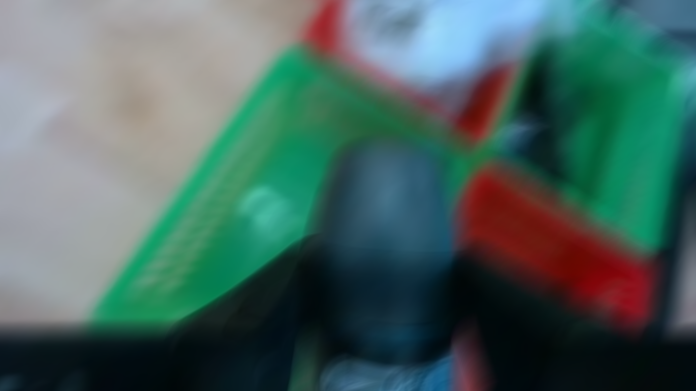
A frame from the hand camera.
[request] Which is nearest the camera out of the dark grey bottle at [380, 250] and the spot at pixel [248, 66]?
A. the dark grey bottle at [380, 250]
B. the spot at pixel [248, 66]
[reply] A
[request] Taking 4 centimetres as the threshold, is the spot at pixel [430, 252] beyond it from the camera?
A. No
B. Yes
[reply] B
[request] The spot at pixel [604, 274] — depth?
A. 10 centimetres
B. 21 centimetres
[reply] B
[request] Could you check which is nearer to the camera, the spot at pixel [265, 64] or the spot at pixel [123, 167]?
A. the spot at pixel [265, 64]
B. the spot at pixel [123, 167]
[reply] B
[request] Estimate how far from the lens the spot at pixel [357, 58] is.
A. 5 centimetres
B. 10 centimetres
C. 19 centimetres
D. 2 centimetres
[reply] C
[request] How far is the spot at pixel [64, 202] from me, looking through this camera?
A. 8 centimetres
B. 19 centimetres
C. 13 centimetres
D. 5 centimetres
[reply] B
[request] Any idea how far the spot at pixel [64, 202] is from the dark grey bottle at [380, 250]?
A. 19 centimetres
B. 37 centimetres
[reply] A
